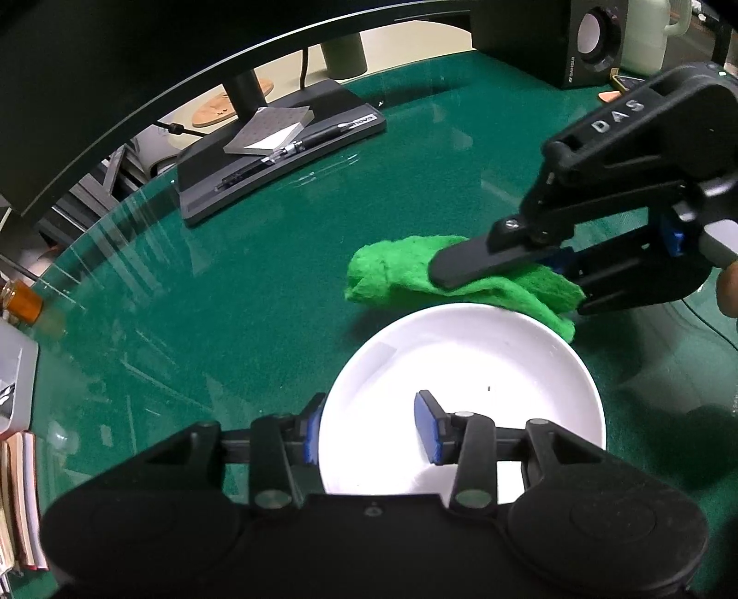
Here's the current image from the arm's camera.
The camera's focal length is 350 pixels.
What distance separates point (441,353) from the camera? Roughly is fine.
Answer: approx. 6 inches
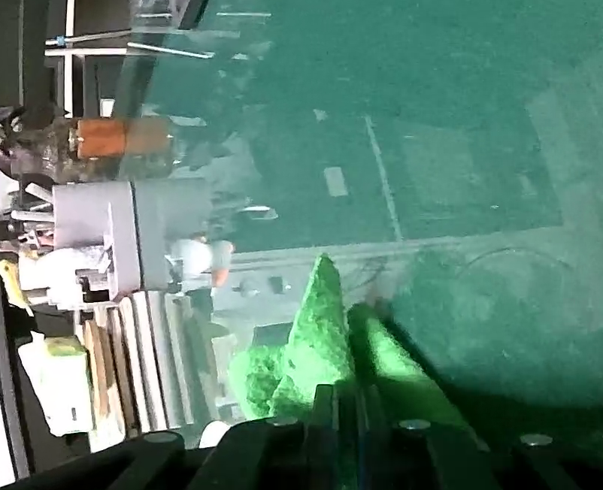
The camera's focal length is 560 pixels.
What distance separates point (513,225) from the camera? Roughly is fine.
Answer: approx. 5 inches
